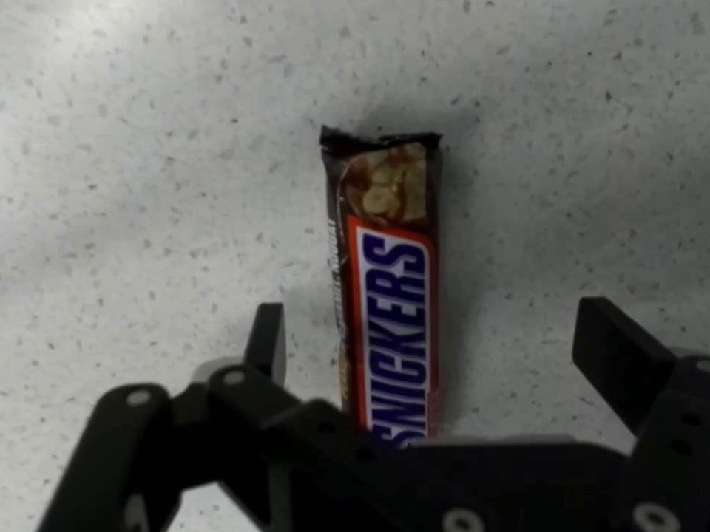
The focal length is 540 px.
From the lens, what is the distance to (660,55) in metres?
0.162

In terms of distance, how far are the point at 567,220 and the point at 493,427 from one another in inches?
3.12

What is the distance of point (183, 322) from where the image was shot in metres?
0.176

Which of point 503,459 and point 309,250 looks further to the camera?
point 309,250

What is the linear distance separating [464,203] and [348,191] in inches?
1.70

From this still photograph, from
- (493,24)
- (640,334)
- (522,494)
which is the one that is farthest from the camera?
(493,24)

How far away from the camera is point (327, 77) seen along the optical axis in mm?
155

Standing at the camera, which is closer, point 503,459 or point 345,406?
point 503,459

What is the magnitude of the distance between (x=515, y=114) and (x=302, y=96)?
0.210 ft

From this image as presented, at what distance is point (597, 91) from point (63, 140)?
0.159 meters

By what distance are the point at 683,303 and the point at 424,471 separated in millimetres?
152

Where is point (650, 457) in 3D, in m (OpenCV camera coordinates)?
(0.044, 0.028, 0.083)

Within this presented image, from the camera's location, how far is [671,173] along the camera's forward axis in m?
0.175

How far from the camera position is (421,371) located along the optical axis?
168 mm

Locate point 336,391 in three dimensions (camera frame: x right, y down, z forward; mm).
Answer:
(-7, 44, 190)

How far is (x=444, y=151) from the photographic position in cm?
16.6

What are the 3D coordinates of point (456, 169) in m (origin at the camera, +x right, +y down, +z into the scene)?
(0.031, -0.030, 0.168)

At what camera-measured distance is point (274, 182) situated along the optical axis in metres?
0.164

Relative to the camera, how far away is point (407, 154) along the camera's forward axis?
0.145 meters

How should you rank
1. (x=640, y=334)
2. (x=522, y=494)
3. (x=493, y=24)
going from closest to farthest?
(x=522, y=494) → (x=640, y=334) → (x=493, y=24)

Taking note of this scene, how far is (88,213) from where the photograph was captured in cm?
16.1

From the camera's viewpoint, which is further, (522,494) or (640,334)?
(640,334)

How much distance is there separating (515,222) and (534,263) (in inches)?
0.64
